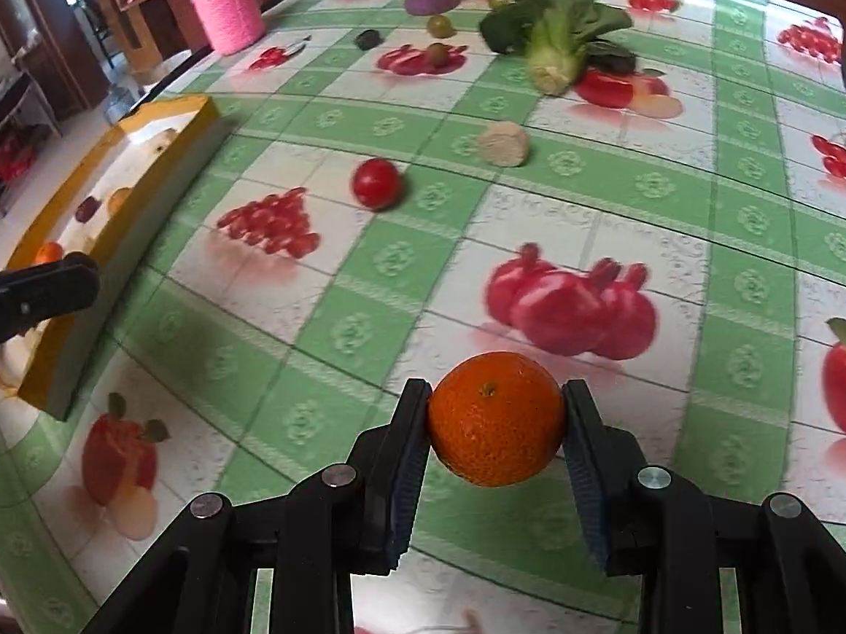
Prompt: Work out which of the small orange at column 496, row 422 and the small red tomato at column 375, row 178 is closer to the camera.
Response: small orange

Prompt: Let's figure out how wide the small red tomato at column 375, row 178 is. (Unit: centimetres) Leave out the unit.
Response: 3.0

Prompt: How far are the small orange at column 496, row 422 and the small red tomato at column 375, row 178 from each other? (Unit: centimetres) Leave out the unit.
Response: 18.6

